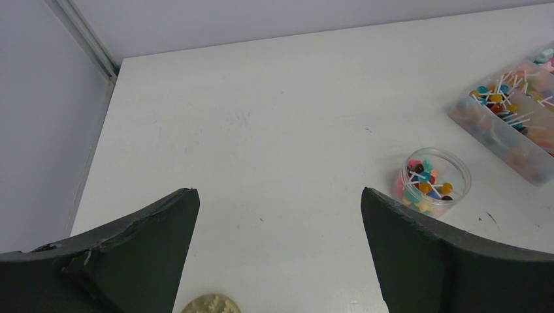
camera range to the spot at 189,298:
14.4 in
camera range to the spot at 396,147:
18.2 in
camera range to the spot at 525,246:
14.3 in
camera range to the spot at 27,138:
17.3 in
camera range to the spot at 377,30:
24.8 in
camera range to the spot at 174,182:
18.3 in
